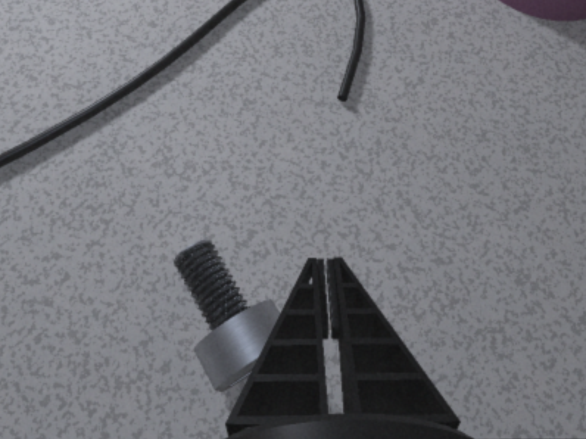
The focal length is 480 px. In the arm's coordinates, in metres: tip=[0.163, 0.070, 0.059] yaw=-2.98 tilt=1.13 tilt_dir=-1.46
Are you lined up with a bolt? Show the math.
Bolt: pixel (218, 305)
Where the gripper would land if lowered vertically: (298, 314)
Gap right in the picture ≈ -0.036 m
Gap up in the picture ≈ -0.001 m
Picture right, in the arm's axes = (cos(yaw), sin(yaw)) = (cos(-2.98), sin(-2.98)) = (-0.987, -0.161)
Picture up, in the arm's axes = (-sin(yaw), cos(yaw)) = (0.161, -0.987)
Move = gap right × picture right + gap up × picture up = -0.036 × (-0.987, -0.161) + (-0.001) × (0.161, -0.987) = (0.035, 0.007) m
New position = tip + move = (0.163, 0.070) + (0.035, 0.007) = (0.198, 0.077) m
Distance to move = √(0.035² + 0.007²) = 0.036 m
Lined up (within 0.02 m)? 0.036 ≥ 0.02, so no
